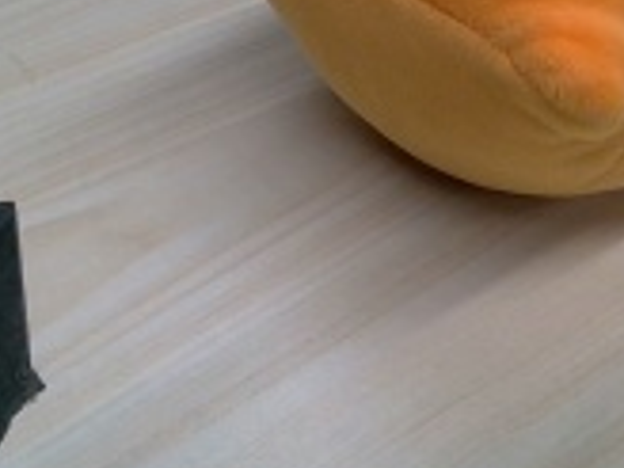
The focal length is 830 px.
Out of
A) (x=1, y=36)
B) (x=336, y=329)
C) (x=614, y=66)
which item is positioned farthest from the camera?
(x=1, y=36)

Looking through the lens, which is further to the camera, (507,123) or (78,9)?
(78,9)

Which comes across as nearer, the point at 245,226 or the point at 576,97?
the point at 576,97

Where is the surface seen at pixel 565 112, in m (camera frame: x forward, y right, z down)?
(0.148, 0.045, -0.022)

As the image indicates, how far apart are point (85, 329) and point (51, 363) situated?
10 mm

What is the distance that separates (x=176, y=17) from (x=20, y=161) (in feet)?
0.254

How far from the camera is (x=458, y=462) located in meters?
0.156

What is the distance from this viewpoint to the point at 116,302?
0.605ft

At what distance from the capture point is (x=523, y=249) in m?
0.192

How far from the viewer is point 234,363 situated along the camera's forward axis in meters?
0.173

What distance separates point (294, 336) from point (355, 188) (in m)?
0.048

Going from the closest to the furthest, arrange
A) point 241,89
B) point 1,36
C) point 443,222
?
point 443,222
point 241,89
point 1,36

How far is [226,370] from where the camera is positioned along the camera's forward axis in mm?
171

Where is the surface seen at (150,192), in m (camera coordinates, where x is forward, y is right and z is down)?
(0.209, -0.041, -0.011)

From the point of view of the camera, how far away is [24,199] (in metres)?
0.208

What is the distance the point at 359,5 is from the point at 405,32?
11 mm

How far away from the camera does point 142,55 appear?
0.825 ft

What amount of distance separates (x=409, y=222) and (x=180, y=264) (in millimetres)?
55

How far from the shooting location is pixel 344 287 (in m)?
0.186

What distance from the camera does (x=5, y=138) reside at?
0.225 m

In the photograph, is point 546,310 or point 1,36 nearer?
point 546,310

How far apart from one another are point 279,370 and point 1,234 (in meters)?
0.093

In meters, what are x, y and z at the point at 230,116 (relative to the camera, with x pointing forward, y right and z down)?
(0.229, -0.023, -0.033)
